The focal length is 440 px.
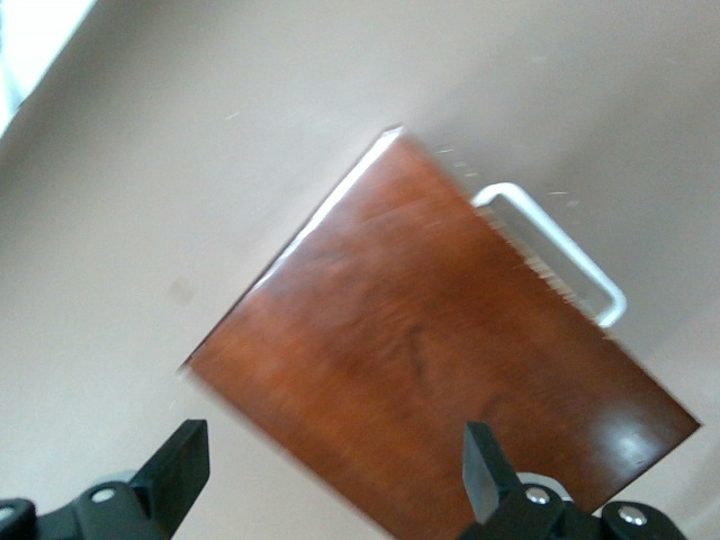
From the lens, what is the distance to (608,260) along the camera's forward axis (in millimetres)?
525

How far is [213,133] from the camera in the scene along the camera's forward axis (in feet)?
1.70

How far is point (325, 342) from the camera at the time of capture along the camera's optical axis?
34.5 centimetres

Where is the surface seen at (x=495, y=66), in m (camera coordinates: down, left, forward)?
(-0.232, -0.147, 0.483)

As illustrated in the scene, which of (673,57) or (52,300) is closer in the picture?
(673,57)

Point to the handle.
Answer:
[557, 251]

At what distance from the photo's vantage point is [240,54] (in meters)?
0.50

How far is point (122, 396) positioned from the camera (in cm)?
60.1

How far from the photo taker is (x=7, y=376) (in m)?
0.60

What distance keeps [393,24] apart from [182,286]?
0.40m

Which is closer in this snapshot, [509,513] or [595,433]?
[509,513]

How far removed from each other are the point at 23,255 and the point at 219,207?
0.27 meters

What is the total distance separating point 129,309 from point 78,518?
530mm

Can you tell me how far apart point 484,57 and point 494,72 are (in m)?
0.02

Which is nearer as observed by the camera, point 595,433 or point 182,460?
point 182,460

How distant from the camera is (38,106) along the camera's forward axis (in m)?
0.52

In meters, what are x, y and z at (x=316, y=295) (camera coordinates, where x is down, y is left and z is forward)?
(0.016, 0.036, 0.337)

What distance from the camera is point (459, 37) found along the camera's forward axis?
47.9 cm
